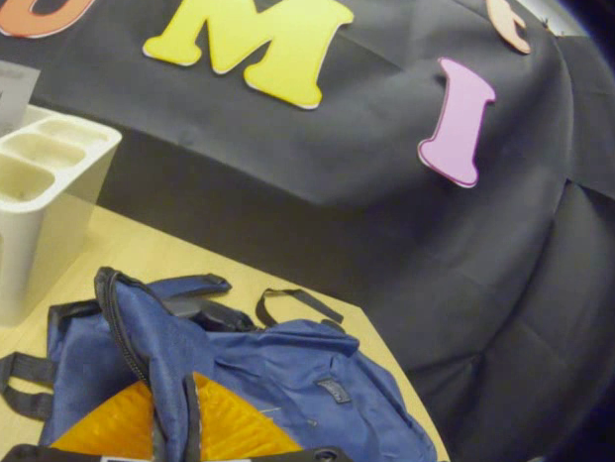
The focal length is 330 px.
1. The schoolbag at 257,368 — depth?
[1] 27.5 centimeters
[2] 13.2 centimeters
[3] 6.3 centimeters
1
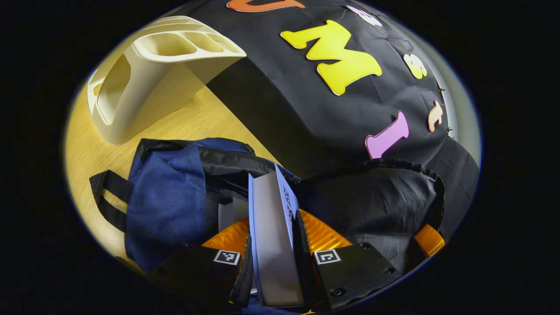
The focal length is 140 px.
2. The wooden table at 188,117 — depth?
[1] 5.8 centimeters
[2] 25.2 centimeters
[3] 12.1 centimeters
2
